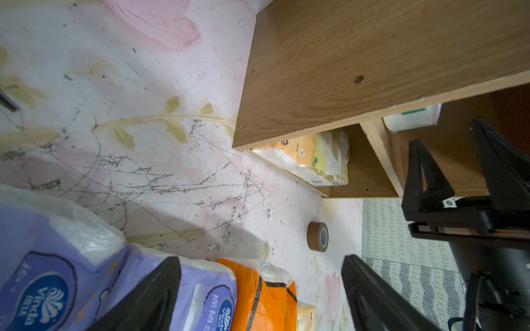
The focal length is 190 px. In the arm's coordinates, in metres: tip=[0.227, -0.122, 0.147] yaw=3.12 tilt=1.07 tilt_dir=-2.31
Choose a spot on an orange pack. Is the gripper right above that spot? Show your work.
Orange pack: at (265, 309)
Spot straight below the gripper: (154, 242)
Gap right in the picture ≈ 0.079 m
Gap up in the picture ≈ -0.058 m
Picture right, in the arm's axes = (cos(yaw), sin(yaw)) = (cos(3.12), sin(3.12)) = (-1.000, 0.022)
Picture up, in the arm's axes = (-sin(yaw), cos(yaw)) = (-0.022, -1.000)
Move = gap right * picture right + gap up * picture up = 0.079 * (-1.000, 0.022) + (-0.058) * (-0.022, -1.000) = (-0.078, 0.060) m
Goal = tip + move = (0.227, -0.122) + (-0.078, 0.060) = (0.149, -0.062) m
Length of the move = sqrt((-0.078)^2 + 0.060^2) = 0.098 m
Lined up (within 0.02 m)? 0.098 >= 0.02, so no
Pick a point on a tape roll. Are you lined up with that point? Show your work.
Tape roll: at (317, 229)
Spot straight below the gripper: (154, 242)
Gap right in the picture ≈ 0.312 m
Gap up in the picture ≈ -0.006 m (measured in the arm's xy plane; from this camera angle, the point appears above the landing spot)
Picture right, in the arm's axes = (cos(yaw), sin(yaw)) = (cos(3.12), sin(3.12)) = (-1.000, 0.022)
Picture up, in the arm's axes = (-sin(yaw), cos(yaw)) = (-0.022, -1.000)
Move = gap right * picture right + gap up * picture up = 0.312 * (-1.000, 0.022) + (-0.006) * (-0.022, -1.000) = (-0.312, 0.013) m
Goal = tip + move = (0.227, -0.122) + (-0.312, 0.013) = (-0.085, -0.109) m
Length of the move = sqrt((-0.312)^2 + 0.013^2) = 0.312 m
Lined up (within 0.02 m)? 0.312 >= 0.02, so no
